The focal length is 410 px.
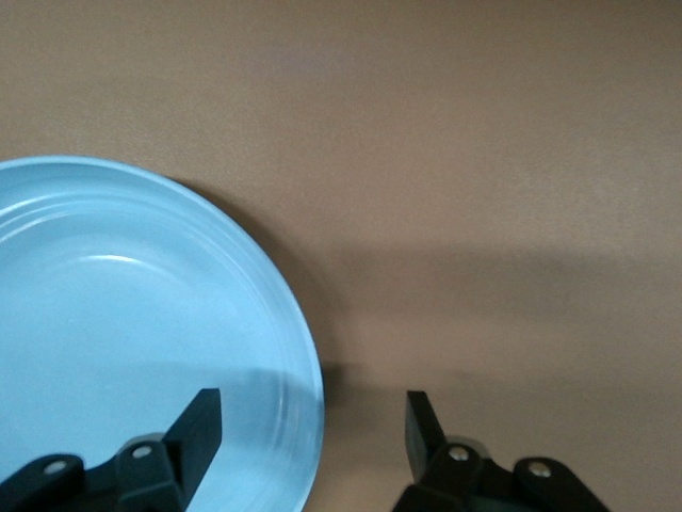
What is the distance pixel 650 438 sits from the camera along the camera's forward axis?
0.618 ft

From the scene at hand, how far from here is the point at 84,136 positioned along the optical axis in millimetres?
178

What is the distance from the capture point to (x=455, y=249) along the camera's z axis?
0.593 feet

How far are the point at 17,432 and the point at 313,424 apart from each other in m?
0.133

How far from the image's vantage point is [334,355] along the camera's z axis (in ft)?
0.609

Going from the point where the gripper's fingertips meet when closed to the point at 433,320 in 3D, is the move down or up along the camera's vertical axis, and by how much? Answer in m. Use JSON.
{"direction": "up", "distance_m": 0.032}

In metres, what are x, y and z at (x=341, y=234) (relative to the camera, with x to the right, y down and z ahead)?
(-0.001, -0.010, 0.180)

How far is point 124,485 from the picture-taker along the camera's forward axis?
0.098 metres

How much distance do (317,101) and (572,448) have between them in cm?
19.5

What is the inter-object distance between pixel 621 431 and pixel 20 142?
29.9 centimetres

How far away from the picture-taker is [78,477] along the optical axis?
0.336 feet

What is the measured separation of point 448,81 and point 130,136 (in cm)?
13.9

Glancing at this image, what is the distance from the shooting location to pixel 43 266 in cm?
17.4

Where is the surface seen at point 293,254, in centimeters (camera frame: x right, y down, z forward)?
(-2.2, -0.1, 18.2)

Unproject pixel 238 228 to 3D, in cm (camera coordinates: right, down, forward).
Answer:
(-3.9, -1.1, 15.3)

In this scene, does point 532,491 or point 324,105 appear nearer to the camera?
point 532,491

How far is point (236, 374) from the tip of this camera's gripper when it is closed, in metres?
0.040

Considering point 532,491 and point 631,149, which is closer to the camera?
point 532,491

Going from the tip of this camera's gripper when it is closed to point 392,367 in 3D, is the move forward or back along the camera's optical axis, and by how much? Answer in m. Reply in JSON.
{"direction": "forward", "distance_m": 0.022}

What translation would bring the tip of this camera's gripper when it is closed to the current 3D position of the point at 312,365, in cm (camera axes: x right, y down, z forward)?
(-0.2, -1.7, 0.1)

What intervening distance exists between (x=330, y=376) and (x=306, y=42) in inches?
5.73

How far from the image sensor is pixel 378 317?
0.184 meters

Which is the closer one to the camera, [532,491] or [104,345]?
[532,491]

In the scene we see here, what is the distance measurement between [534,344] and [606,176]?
80 mm

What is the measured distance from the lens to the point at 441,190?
0.178m
